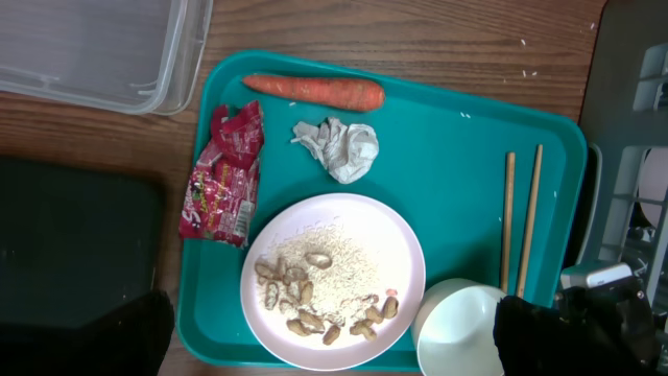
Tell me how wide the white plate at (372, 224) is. roughly 0.186 meters
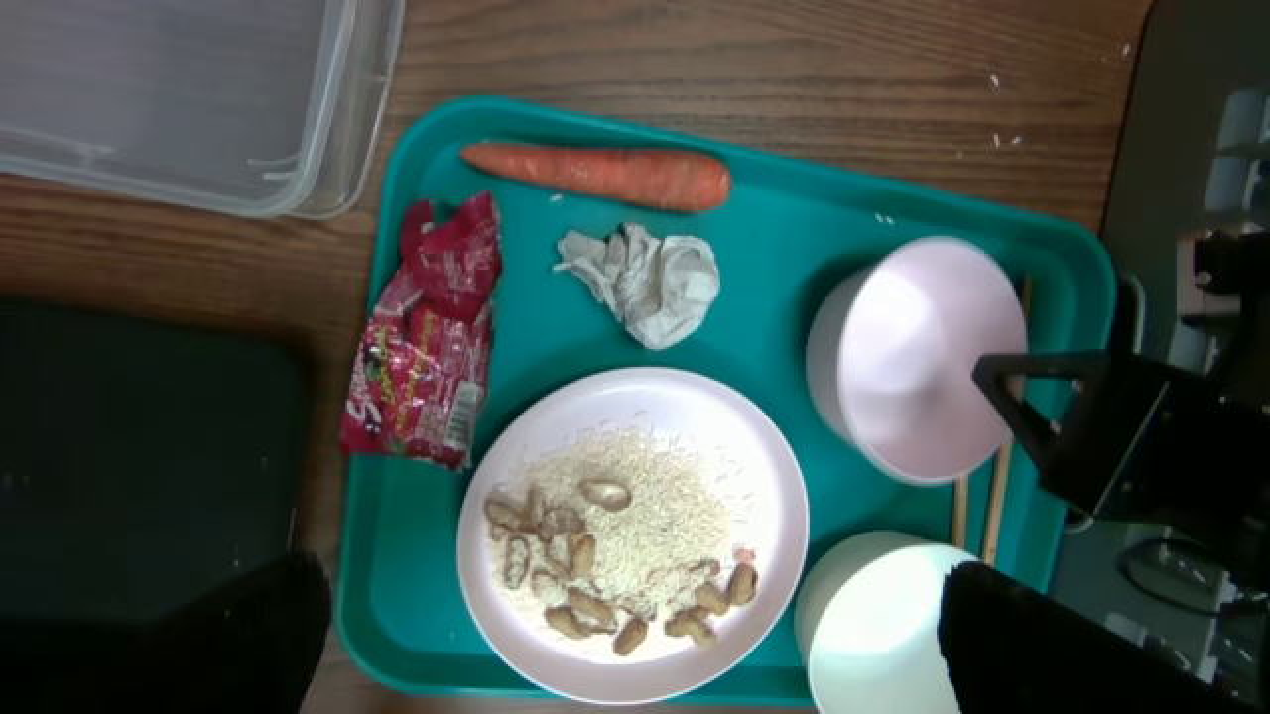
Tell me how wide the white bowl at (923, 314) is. roughly 0.112 meters
